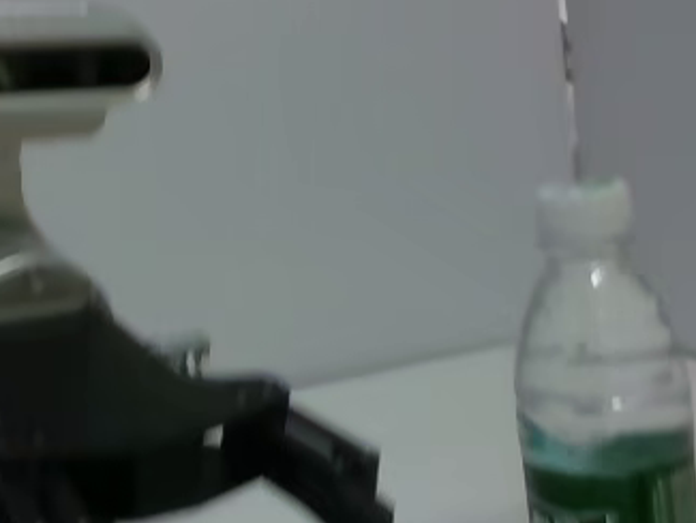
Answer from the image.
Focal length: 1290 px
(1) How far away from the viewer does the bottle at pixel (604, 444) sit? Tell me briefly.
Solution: Somewhere near 17.6 in.
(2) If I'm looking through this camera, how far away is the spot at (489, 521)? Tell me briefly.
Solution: Roughly 25.0 in.
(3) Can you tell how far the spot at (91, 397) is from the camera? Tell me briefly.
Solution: I'd say 14.3 in.
